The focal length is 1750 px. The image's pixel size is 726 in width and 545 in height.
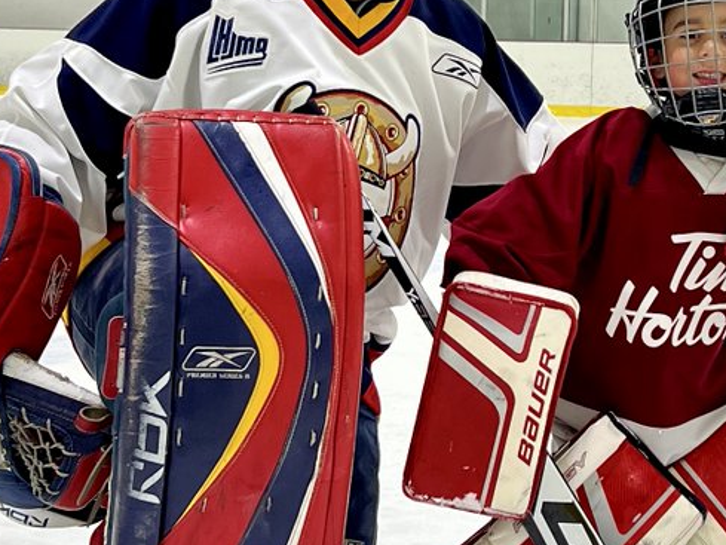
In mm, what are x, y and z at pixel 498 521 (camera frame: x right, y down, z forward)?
(132, 243, 1699)

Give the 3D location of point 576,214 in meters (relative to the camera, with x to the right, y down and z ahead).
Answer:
(0.21, -0.06, 1.69)

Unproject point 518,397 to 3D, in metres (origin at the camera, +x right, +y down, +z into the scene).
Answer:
(0.13, 0.11, 1.49)

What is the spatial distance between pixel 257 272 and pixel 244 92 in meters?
0.43

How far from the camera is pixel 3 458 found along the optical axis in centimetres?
140

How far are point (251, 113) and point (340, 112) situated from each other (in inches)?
15.4

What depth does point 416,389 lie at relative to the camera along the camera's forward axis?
11.0 ft

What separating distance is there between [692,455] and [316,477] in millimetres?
528

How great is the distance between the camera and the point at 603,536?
64.8 inches

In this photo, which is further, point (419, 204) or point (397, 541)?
point (397, 541)

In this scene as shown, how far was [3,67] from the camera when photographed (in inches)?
562

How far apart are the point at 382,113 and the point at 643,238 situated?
0.29m

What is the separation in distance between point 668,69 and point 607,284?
219 millimetres

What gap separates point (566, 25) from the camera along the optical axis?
12.9 m

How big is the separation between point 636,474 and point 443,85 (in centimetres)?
46

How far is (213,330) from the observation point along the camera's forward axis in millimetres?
1301

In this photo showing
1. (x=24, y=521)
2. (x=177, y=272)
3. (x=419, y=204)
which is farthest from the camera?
(x=419, y=204)

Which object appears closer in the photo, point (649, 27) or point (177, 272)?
point (177, 272)

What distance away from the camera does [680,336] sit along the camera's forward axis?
5.65 feet

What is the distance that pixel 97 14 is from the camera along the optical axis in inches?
68.0

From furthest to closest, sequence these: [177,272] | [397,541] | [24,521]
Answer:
[397,541], [24,521], [177,272]

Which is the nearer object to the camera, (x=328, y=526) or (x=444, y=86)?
(x=328, y=526)

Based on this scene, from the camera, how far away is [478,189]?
191 centimetres
